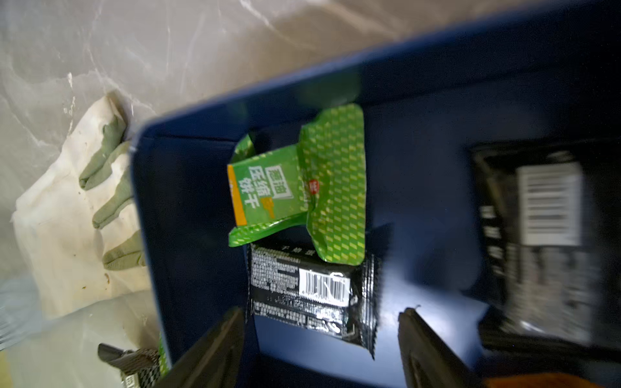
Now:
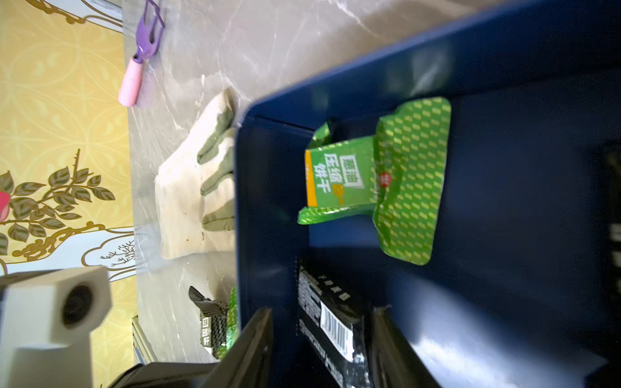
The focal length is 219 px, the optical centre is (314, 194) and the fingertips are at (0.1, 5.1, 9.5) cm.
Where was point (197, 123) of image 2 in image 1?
[71, 137]
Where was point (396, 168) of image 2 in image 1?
[323, 174]
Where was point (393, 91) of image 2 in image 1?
[311, 103]
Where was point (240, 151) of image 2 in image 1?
[140, 178]
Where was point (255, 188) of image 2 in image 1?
[169, 218]
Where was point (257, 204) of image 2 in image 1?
[174, 233]
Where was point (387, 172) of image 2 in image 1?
[315, 179]
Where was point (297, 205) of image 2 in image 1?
[226, 226]
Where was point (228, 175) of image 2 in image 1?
[131, 200]
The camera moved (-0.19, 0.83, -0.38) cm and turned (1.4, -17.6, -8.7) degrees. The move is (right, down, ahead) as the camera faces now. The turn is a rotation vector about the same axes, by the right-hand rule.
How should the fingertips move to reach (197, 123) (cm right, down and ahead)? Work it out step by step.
Same point in image 1: (71, 137)
Lens distortion: small
Without the rotation = (71, 137) rotated by (-1.4, 17.6, 8.7) degrees = (194, 131)
Parallax in y = 131 - 123 = 8 px, too small to triangulate
Depth by eye ≈ 24.8 cm
Right of the camera ≈ -13.3 cm
Down from the camera ≈ -7.6 cm
From the fingertips = (right, down, depth) - fingertips = (-13.3, -7.6, 24.8) - (0.1, 5.1, 9.5) = (-13.4, -12.7, 15.3) cm
Between the fingers? no
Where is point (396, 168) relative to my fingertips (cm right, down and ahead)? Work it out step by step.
Same point in image 1: (323, 174)
Lens distortion: small
Without the rotation = (323, 174) rotated by (-1.4, 17.6, 8.7) degrees = (396, 185)
Parallax in y = 185 - 168 = 17 px
Pixels from centre = 185 - 194 = -9 px
Depth = (focal length × move down - pixels from centre × move ahead) / parallax = (219 × 0.83 - (-9) × (-0.38)) / 17 = (181.77 - 3.42) / 17 = 178.35 / 17 = 10.5 cm
Right of the camera = (x - centre x) × depth / focal length = (396 - 314) × 10.5 / 219 = 3.9 cm
Down from the camera = (y - centre y) × depth / focal length = (168 - 194) × 10.5 / 219 = -1.2 cm
From the fingertips = (right, down, depth) - fingertips = (3.9, -1.2, 10.5) - (0.1, 5.1, 9.5) = (3.8, -6.3, 1.0) cm
Between the fingers? no
